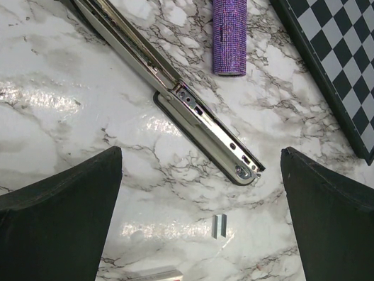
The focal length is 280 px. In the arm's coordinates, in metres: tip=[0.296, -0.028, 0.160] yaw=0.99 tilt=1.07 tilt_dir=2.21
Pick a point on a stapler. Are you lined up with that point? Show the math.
Stapler: pixel (148, 61)
Where the gripper would land if lowered straight down: (130, 150)
Gap right in the image ≈ 0.008 m
Gap up in the image ≈ 0.081 m
Image right, in the arm's axes = (cos(yaw), sin(yaw)) = (cos(0.99), sin(0.99)) = (0.549, 0.836)
Image up, in the arm's axes = (-sin(yaw), cos(yaw)) = (-0.836, 0.549)
Move = gap right * image right + gap up * image up = 0.008 * (0.549, 0.836) + 0.081 * (-0.836, 0.549) = (-0.063, 0.051) m
Target = tip + move = (0.296, -0.028) + (-0.063, 0.051) = (0.233, 0.023) m
Length of the move = sqrt((-0.063)^2 + 0.051^2) = 0.081 m
Lined up (within 0.02 m)? 0.081 >= 0.02, so no
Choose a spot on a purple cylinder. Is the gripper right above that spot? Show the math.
Purple cylinder: pixel (229, 8)
Where the gripper would land if lowered straight down: (130, 150)
Gap right in the image ≈ 0.093 m
Gap up in the image ≈ 0.150 m
Image right, in the arm's axes = (cos(yaw), sin(yaw)) = (cos(0.99), sin(0.99)) = (0.549, 0.836)
Image up, in the arm's axes = (-sin(yaw), cos(yaw)) = (-0.836, 0.549)
Move = gap right * image right + gap up * image up = 0.093 * (0.549, 0.836) + 0.150 * (-0.836, 0.549) = (-0.074, 0.160) m
Target = tip + move = (0.296, -0.028) + (-0.074, 0.160) = (0.222, 0.132) m
Length of the move = sqrt((-0.074)^2 + 0.160^2) = 0.176 m
Lined up (within 0.02 m)? 0.176 >= 0.02, so no
